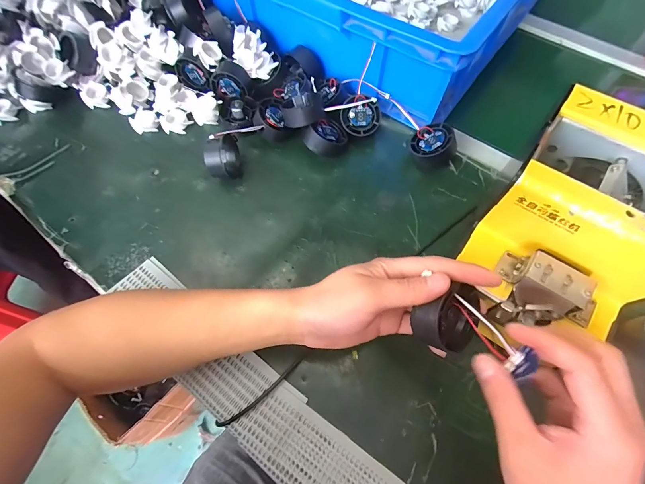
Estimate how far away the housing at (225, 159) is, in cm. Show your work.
Opposite edges: (226, 134), (226, 178)
True size ≈ 5.5 cm
Size in pixels = 178 - 134 = 44 px
Focal length ≈ 310 px
Distance = focal length × true size / size in pixels = 310 × 5.5 / 44 = 38.8 cm
